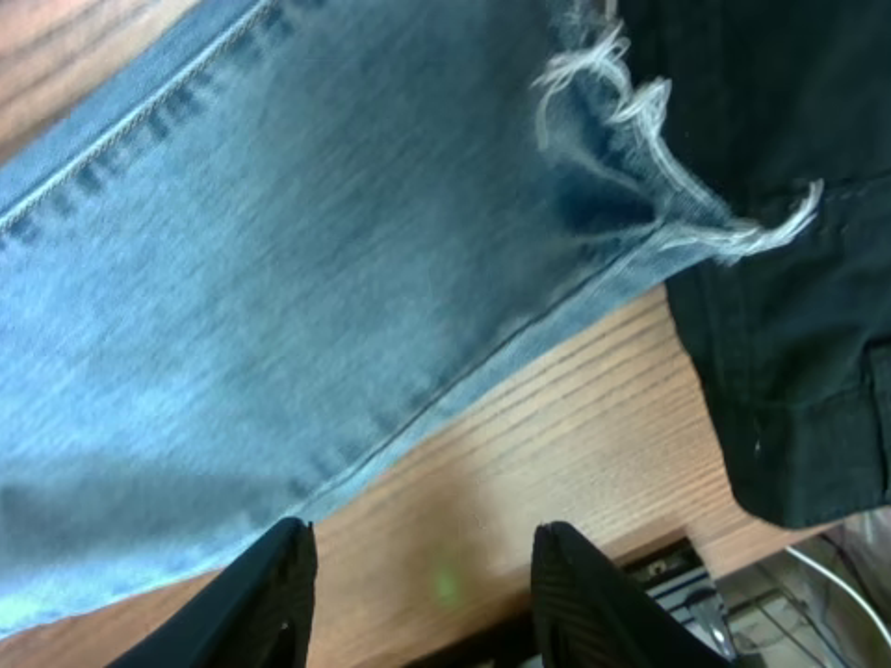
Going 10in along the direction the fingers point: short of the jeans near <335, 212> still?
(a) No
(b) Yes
a
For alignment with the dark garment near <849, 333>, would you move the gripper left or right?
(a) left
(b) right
b
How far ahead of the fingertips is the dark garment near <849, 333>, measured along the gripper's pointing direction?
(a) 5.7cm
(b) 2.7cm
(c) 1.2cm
a
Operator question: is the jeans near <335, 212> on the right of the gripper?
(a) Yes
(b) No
b
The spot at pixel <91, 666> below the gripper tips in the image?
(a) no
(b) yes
b
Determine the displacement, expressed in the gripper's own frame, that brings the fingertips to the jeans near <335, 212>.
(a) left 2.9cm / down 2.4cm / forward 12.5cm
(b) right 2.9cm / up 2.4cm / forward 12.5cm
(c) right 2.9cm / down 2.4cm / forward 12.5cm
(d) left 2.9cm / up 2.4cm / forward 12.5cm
d
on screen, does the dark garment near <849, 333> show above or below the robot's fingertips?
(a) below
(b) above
b
